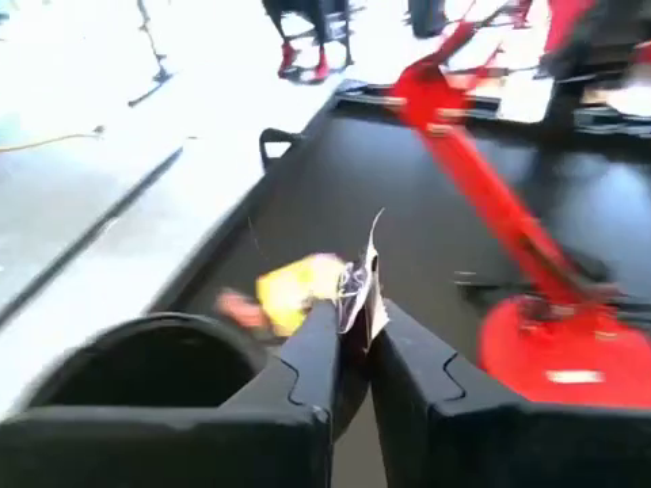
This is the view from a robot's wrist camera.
Prompt: Give me the range from the camera to point 197,362. Use mm. No need to be exact. Answer in JSON.
Response: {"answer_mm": 355}

Prompt: Give me the range from the camera to point 2,279. Use mm. No need to be exact. Answer in JSON.
Response: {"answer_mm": 1756}

Prompt: Give me the range from the camera to point 290,376. Use mm. No need to be exact. Answer in JSON.
Response: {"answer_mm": 67}

Prompt: Give me the range from the camera to point 423,357. Use mm. No need to be exact. Answer in JSON.
Response: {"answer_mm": 74}

Prompt: Give me the range from the camera to point 361,122. Use mm. No need to be exact. Answer in JSON.
Response: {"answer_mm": 734}

Prompt: Give me the range from the camera to point 467,285. Use mm. No need to be exact. Answer in JSON.
Response: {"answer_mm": 482}

